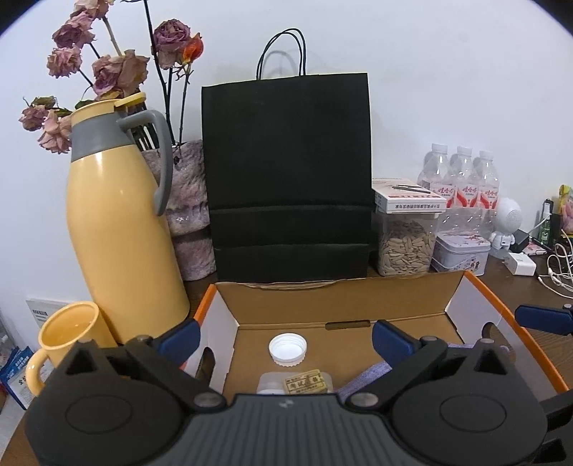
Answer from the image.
* **the open cardboard box at (321, 304) camera range:** 0.324 metres.
* **estimated depth of the yellow thermos jug at (121, 222):** 0.259 metres.
* **the spot at pixel (478, 277) to the yellow thermos jug at (121, 222) straight line:** 0.579 metres.
* **less depth (the tan label at (294, 382) vs the white bottle cap at (287, 350)):** The tan label.
* **the seed jar at (405, 243) depth value:** 0.408 metres.
* **which nearer the tin at (461, 252) or the spot at pixel (341, 411):** The spot at pixel (341, 411).
* **the seed jar at (405, 243) to the white bottle cap at (287, 350) straight line:** 0.265 metres.
* **measured distance the open cardboard box at (321, 304) to the black paper bag at (289, 180):** 0.190 metres.
